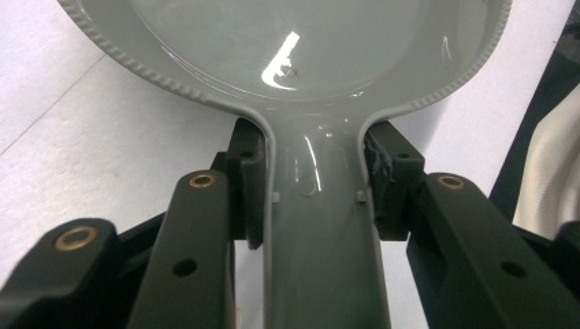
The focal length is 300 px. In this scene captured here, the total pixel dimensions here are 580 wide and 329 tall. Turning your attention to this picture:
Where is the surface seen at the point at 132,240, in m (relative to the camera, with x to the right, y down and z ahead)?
(-0.037, 0.018, 0.070)

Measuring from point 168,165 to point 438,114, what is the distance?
13.8 centimetres

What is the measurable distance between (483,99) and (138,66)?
17.2 cm

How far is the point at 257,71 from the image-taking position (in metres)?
0.115

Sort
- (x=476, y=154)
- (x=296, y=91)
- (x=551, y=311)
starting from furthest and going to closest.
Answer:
(x=476, y=154) > (x=296, y=91) > (x=551, y=311)

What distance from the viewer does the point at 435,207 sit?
0.230 feet

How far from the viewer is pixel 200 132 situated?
136 millimetres

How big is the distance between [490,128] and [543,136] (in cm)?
15.8

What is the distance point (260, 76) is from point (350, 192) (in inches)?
2.27

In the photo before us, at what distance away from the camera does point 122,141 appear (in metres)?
0.130

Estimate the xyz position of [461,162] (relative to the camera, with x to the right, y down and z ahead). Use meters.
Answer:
(0.089, -0.001, 0.152)

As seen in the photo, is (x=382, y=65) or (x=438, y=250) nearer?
(x=438, y=250)

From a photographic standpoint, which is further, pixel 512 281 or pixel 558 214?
pixel 558 214

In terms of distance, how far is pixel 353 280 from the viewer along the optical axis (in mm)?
78

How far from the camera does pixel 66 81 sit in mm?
133

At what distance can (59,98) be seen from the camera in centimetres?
13.0

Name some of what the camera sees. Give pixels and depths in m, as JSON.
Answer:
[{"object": "handle", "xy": [318, 226], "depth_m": 0.085}]

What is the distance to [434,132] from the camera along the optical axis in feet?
0.506
